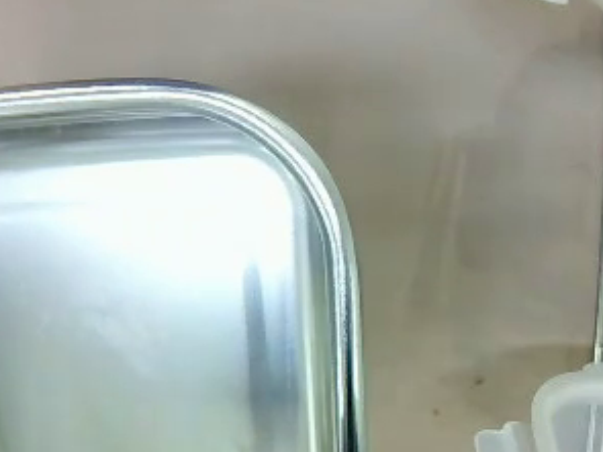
(1) Estimate the distance between the camera and the spot at pixel <493, 217>. In metres, please.
Solution: About 0.336 m
(2) Along the viewing direction, how far away is the spot at pixel <9, 371> in metres?
Solution: About 0.316 m
(3) how far away is the spot at pixel <403, 303> from the camera in this shot
In metres, please.
Solution: About 0.343 m
(4) Length of the straight line joining the spot at pixel <362, 244> and the spot at pixel <403, 303> in metres?
Solution: About 0.034 m
